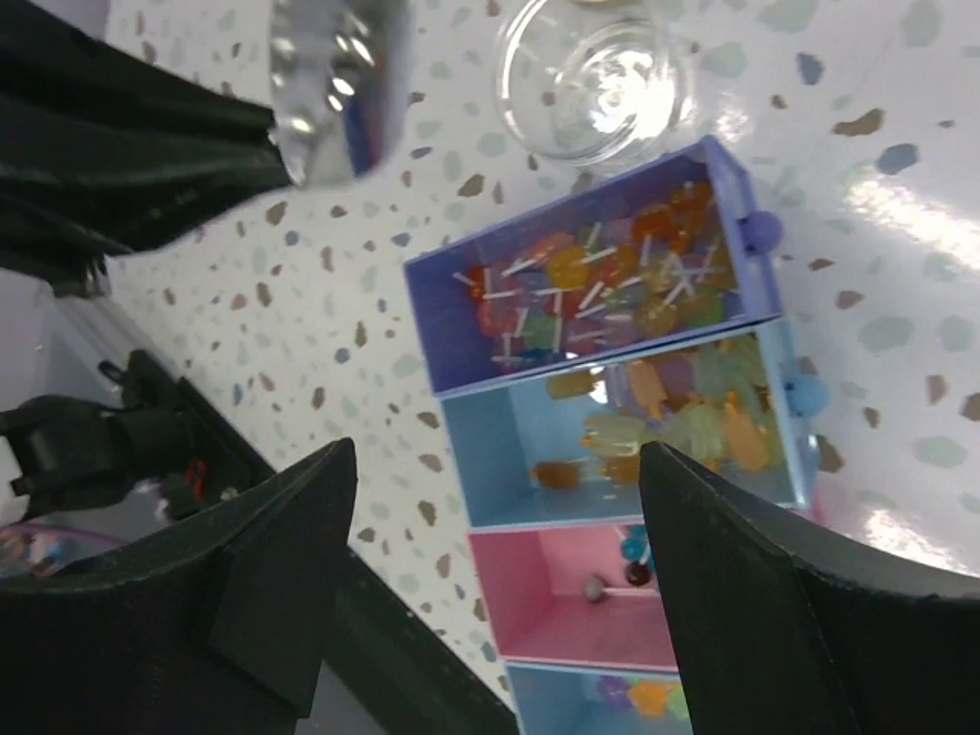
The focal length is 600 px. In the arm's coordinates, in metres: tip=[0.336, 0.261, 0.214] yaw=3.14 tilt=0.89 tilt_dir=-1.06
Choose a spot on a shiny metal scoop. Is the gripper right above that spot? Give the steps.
Shiny metal scoop: at (339, 52)
Where the gripper would land: (690, 369)
Error right in the picture ≈ -0.068 m
Error up in the picture ≈ 0.113 m
Picture right, in the arm's axes = (cos(yaw), sin(yaw)) = (cos(3.14), sin(3.14)) = (-1.000, 0.002)
Picture up, in the arm's axes = (-sin(yaw), cos(yaw)) = (-0.002, -1.000)
Move = error right × picture right + error up × picture up = -0.068 × (-1.000, 0.002) + 0.113 × (-0.002, -1.000) = (0.068, -0.113) m
Goal = tip + move = (0.336, 0.261) + (0.068, -0.113) = (0.404, 0.148) m
Distance to move = √(0.068² + (-0.113)²) = 0.132 m
Lined up (within 0.02 m)? 0.132 ≥ 0.02, so no
